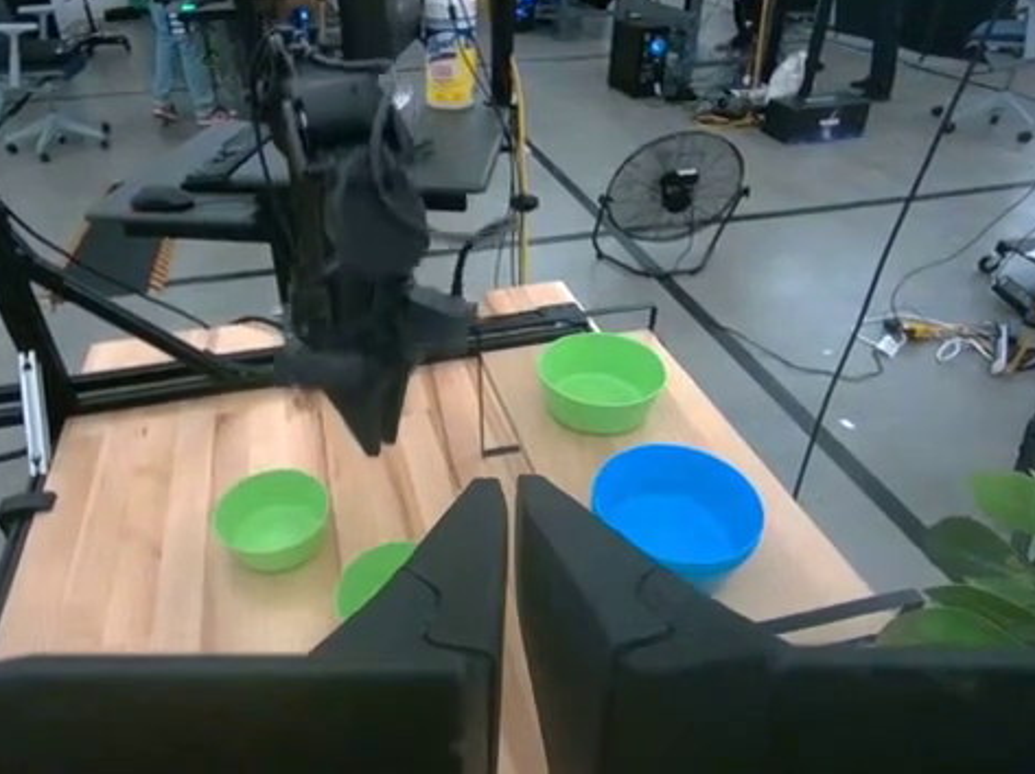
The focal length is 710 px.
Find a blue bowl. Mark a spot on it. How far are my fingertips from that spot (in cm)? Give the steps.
Where the fingertips would meet: pixel (511, 505), depth ≈ 10.9 cm
Blue bowl: pixel (675, 499), depth ≈ 55.9 cm
Forward = object depth - fingertip depth = 55.9 - 10.9 = 45.0 cm
Right of the fingertips ≈ 17.2 cm
Down from the fingertips ≈ 7.3 cm
Straight-line distance = sqrt(forward^2 + right^2 + down^2) = sqrt(45.0^2 + 17.2^2 + 7.3^2) = 48.7 cm
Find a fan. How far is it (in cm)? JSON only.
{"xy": [675, 193], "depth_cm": 283.2}
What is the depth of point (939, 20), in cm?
436.0
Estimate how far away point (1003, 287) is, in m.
2.636
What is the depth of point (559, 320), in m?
1.070
